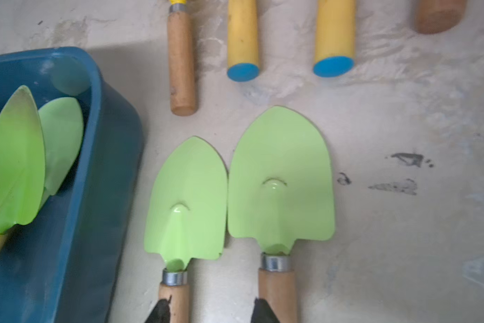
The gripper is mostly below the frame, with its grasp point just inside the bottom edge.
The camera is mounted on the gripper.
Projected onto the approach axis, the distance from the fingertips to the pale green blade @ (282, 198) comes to 75 mm.
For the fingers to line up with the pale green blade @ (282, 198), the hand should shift 46 mm to the right.
